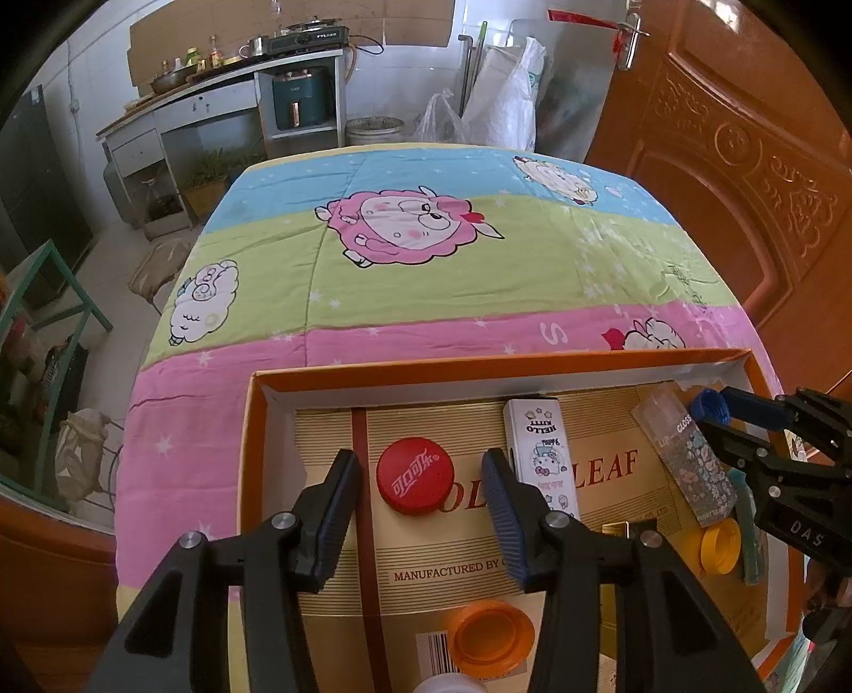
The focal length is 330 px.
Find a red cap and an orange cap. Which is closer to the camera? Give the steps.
Red cap: at (415, 472), depth: about 11.5 cm
Orange cap: at (492, 636), depth: about 8.4 cm
Depths: 8.4 < 11.5
Answer: orange cap
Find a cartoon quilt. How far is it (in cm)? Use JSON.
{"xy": [379, 251], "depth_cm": 20.0}
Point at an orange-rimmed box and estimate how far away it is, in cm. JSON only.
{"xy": [374, 626], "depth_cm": 9.2}
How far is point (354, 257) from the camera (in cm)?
19.6
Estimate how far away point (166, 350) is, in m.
0.15
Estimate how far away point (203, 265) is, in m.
0.19
